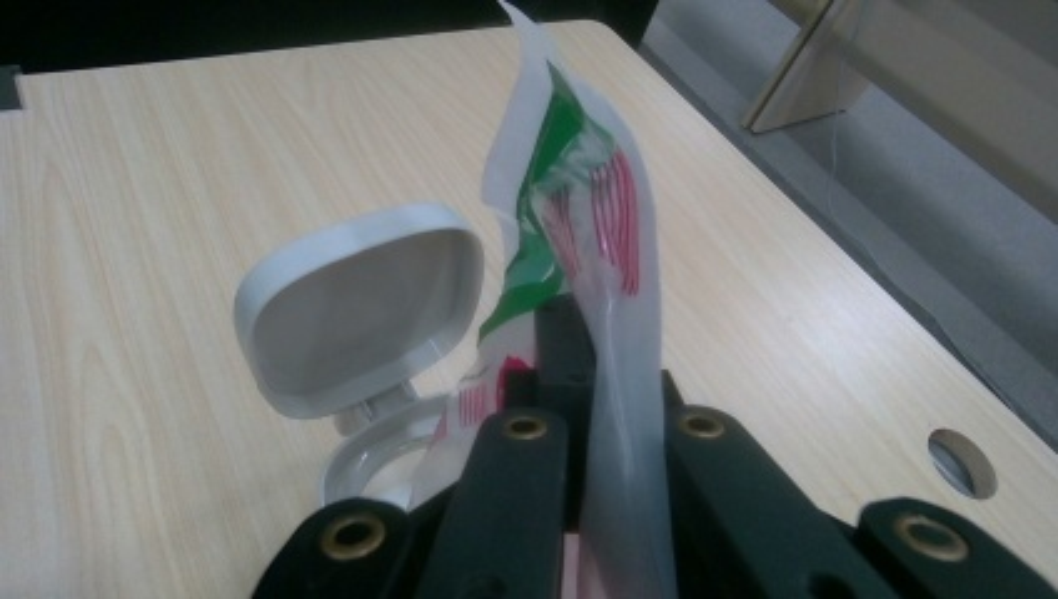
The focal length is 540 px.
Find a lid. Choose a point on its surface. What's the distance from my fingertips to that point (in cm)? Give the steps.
Where the fingertips would meet: at (571, 330), depth ≈ 11.2 cm
Lid: at (358, 300), depth ≈ 15.3 cm
Ahead = object depth − fingertip depth = 15.3 − 11.2 = 4.1 cm
Right of the fingertips ≈ -5.7 cm
Down from the fingertips ≈ -0.6 cm
Total distance = √(ahead² + right² + down²) = √(4.1² + (-5.7)² + (-0.6)²) = 7.0 cm
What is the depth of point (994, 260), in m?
1.62
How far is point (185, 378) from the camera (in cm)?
28.2
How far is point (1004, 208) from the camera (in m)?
1.79
